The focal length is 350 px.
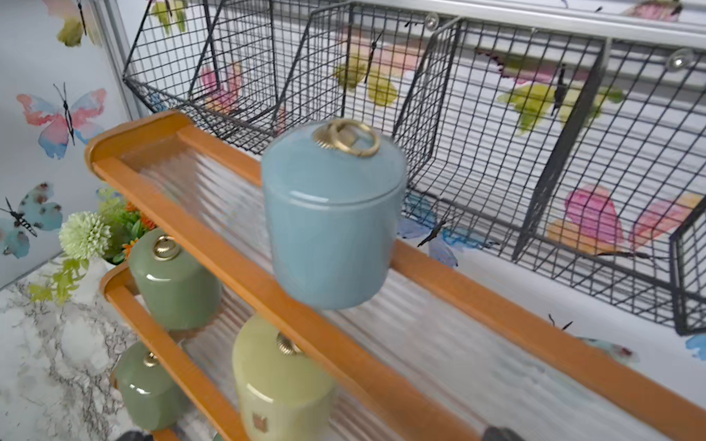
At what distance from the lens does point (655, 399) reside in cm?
18.7

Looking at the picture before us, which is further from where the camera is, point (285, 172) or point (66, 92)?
point (66, 92)

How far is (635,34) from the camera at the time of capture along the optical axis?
29.5 cm

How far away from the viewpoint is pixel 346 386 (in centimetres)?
17.4

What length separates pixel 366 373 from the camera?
17.6 centimetres

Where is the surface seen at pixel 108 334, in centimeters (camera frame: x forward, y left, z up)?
(47.5, 37.3, -16.2)

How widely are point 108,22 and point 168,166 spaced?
0.484 meters

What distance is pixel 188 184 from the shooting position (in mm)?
284

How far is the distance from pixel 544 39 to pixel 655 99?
100mm

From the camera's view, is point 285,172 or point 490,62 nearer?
point 285,172

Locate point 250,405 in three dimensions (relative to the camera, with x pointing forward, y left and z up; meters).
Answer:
(0.218, 0.069, -0.116)

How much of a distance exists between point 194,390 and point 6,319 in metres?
0.444

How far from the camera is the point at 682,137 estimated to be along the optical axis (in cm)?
33.6

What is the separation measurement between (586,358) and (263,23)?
450 millimetres

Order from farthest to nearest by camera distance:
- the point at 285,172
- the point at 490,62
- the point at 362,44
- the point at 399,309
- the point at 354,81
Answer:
the point at 354,81
the point at 362,44
the point at 490,62
the point at 399,309
the point at 285,172

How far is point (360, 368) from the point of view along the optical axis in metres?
0.177

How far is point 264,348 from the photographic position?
225 millimetres

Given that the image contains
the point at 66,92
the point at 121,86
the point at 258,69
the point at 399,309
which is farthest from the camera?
the point at 121,86

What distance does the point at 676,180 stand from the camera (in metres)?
0.354

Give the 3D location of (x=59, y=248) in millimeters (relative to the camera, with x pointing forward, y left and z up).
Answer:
(644, 606, -52)

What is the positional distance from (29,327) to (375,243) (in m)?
0.599

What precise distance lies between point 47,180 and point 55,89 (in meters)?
0.155

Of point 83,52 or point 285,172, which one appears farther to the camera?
point 83,52
